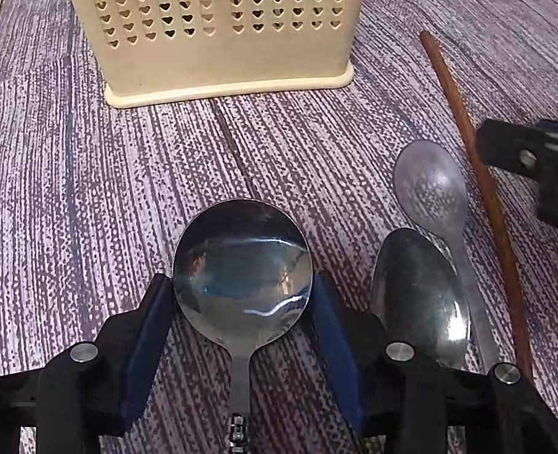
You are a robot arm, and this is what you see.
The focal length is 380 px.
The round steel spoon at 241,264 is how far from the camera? 11.7 cm
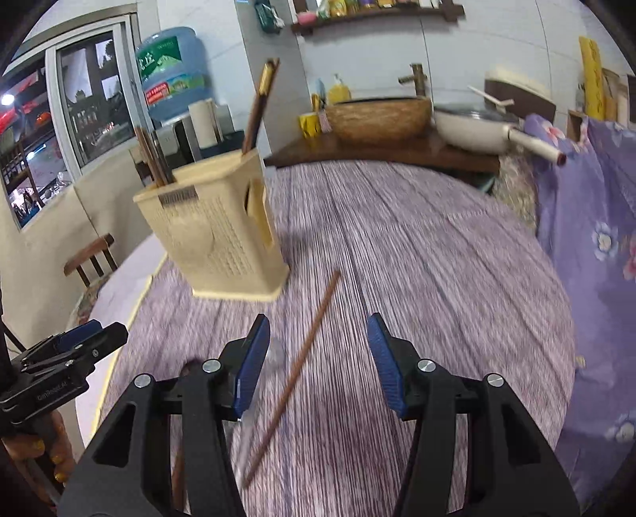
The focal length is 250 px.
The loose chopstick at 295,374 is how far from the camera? 19.5 cm
